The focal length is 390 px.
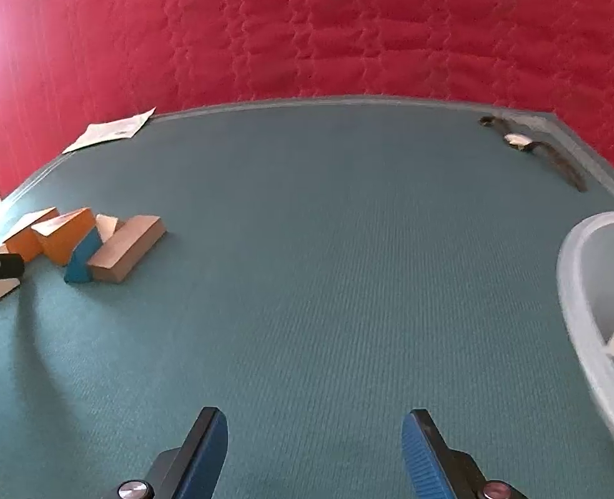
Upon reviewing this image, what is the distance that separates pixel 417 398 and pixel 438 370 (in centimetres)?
1.8

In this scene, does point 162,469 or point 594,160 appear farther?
point 594,160

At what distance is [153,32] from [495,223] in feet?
1.976

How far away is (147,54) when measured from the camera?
56.4 centimetres

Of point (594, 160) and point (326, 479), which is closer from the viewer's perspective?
point (326, 479)

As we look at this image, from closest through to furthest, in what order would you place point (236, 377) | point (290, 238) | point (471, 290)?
point (236, 377), point (471, 290), point (290, 238)

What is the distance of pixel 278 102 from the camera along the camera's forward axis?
550 mm

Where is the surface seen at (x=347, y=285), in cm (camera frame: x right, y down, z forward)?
(2.2, 1.9, 20.5)

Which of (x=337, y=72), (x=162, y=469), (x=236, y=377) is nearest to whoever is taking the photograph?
(x=162, y=469)

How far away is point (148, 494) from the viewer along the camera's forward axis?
0.212ft

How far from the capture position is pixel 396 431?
13.3 cm

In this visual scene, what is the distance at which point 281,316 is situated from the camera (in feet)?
0.625

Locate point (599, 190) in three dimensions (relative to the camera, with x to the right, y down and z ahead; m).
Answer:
(0.281, -0.072, 0.292)

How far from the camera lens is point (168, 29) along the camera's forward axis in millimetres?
538

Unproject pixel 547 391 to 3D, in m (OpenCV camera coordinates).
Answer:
(0.106, 0.058, 0.136)

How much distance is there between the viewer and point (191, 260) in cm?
23.9

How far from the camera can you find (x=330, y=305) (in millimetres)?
193

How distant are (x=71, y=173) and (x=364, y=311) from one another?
17.79 inches

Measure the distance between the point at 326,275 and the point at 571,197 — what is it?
0.238m

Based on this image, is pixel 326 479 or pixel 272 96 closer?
pixel 326 479

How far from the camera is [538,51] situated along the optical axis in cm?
44.8

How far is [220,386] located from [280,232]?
0.122 meters

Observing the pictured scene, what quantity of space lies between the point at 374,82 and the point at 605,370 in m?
0.527
